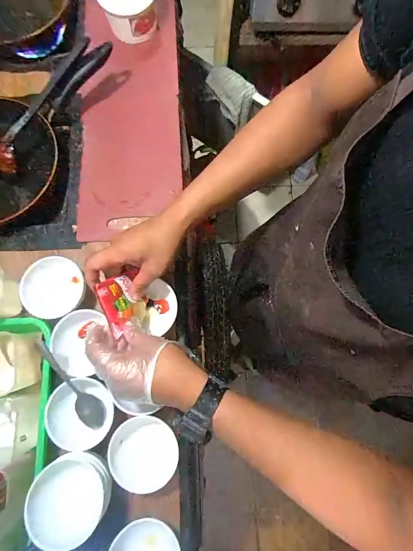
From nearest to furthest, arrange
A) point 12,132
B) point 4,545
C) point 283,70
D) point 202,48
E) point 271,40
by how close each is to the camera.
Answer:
point 4,545
point 12,132
point 271,40
point 283,70
point 202,48

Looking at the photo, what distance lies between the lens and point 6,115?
53.7 cm

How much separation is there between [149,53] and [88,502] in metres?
0.757

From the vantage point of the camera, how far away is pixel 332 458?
0.316m

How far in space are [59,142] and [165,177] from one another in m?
0.198

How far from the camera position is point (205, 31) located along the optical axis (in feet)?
5.327

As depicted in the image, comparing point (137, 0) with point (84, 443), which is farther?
point (137, 0)

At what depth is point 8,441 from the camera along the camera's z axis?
42.6cm

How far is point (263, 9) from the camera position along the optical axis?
0.729 meters

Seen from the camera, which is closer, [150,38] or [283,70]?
[150,38]

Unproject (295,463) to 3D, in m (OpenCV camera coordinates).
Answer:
(0.095, 0.202, 0.315)

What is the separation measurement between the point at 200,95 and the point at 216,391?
0.844 meters

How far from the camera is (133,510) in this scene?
1.269 ft

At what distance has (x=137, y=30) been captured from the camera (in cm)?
55.0

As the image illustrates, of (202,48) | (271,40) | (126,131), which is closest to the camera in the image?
(126,131)

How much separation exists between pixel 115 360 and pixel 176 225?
18.4 centimetres

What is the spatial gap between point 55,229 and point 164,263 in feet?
0.793

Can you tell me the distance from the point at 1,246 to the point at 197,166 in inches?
35.74

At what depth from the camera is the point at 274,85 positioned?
947mm

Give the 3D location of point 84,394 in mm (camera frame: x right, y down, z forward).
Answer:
(-180, 176, 432)

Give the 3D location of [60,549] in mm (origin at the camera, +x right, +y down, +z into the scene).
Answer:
(-168, 316, 338)

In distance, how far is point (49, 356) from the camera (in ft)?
1.348

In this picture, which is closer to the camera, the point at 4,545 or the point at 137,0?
the point at 4,545
